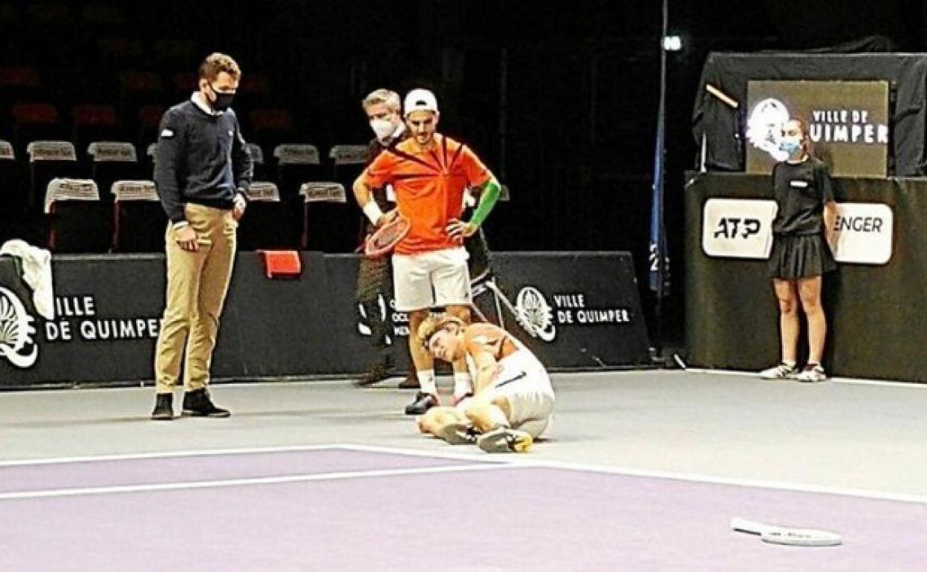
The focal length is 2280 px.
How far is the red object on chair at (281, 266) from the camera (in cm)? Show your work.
Edges: (263, 264), (302, 264)
True size ≈ 27.6 cm
Size in the image = 302 - 263 = 39 px
Distance from the camera = focal length × true size / size in the image = 2280 × 27.6 / 39 = 1613.5 cm
